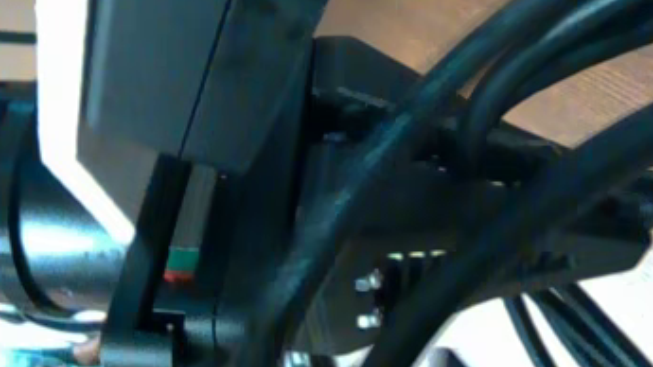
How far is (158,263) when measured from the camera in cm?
10.9

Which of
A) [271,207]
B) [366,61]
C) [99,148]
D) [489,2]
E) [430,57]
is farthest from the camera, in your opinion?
[430,57]

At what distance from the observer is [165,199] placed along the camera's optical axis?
114 mm

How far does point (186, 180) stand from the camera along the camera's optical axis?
11.7 cm

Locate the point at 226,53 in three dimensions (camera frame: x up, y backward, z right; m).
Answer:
(0.015, -0.071, -0.012)

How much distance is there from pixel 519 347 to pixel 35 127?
0.828 ft

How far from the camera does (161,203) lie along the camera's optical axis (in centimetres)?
11.4

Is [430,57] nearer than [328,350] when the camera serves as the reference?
No

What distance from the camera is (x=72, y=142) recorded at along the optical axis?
0.281ft

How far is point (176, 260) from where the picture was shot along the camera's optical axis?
11.0cm

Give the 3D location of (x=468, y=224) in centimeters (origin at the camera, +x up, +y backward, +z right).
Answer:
(-0.8, -12.1, 2.8)

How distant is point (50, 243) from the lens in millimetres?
129

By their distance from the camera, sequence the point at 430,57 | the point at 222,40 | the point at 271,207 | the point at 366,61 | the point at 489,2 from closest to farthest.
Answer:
the point at 222,40
the point at 271,207
the point at 366,61
the point at 489,2
the point at 430,57

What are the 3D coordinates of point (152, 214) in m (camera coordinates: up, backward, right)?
(-0.006, -0.113, -0.032)

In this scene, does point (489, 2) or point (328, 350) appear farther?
point (489, 2)

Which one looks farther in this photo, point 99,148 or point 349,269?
point 349,269

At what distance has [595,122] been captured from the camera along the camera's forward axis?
290 millimetres

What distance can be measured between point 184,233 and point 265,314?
0.023m

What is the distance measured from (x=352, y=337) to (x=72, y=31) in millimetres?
101

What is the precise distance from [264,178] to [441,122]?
0.118ft

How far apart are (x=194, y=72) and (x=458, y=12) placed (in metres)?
0.402

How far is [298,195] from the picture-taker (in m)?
0.114
